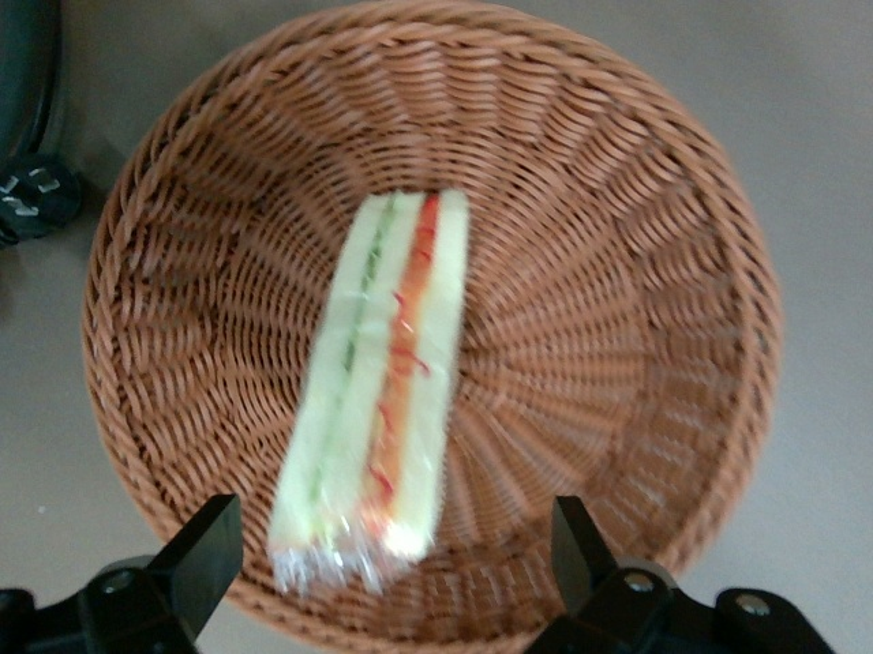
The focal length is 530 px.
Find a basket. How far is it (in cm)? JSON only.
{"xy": [617, 364], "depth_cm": 26.0}
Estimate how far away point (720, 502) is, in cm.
22.8
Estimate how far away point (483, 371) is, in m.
0.262
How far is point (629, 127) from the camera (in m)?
0.203
